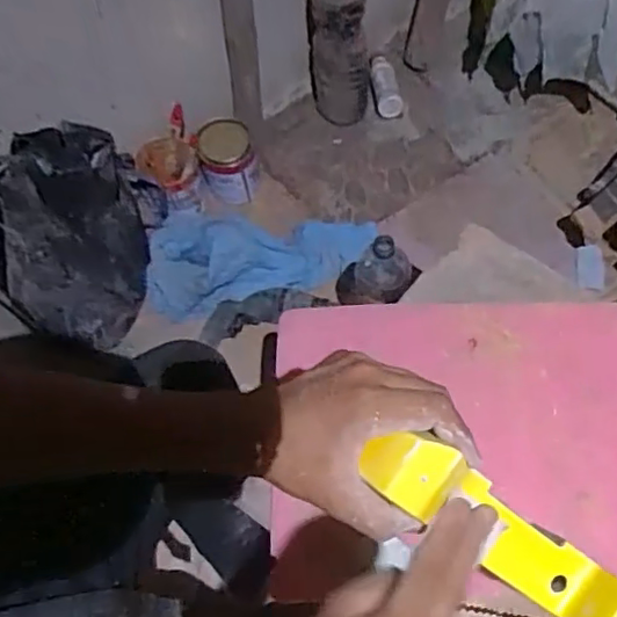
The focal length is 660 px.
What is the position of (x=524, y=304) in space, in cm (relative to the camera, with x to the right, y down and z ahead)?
(25.9, -0.2, 76.0)

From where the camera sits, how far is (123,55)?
1.218 metres

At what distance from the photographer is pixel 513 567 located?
0.374m

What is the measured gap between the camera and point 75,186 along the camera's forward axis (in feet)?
3.599

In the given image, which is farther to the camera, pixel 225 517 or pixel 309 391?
pixel 225 517

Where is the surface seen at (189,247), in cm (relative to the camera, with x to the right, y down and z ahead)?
(-19.0, -8.7, 123.6)

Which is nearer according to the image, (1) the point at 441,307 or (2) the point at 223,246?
(1) the point at 441,307

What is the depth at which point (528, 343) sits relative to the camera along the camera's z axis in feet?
2.402

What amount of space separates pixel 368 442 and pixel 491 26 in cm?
114.8

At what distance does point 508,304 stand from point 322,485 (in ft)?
1.566

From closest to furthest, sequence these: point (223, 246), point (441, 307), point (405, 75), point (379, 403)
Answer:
point (379, 403) < point (441, 307) < point (223, 246) < point (405, 75)

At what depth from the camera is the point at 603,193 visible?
1.265 m

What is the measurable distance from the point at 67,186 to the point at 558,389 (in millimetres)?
766

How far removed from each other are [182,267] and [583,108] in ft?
2.924

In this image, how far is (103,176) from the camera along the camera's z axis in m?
1.152

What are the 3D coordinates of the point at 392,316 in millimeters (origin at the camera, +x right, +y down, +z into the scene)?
(103, 15, 771)

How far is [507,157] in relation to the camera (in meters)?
1.378

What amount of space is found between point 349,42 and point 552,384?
855 mm

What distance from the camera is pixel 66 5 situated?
1.149 meters

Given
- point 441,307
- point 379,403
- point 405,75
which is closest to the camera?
point 379,403

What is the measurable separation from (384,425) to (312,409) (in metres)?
0.042

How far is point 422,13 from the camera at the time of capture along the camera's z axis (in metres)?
1.515
